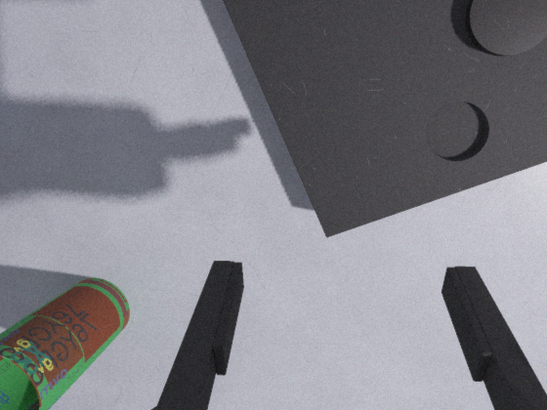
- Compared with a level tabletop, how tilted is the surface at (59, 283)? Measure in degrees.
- About 0 deg
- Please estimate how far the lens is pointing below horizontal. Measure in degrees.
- About 68 deg
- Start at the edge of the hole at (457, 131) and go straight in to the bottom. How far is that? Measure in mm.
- About 7 mm
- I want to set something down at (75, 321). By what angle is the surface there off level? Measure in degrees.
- About 88 deg
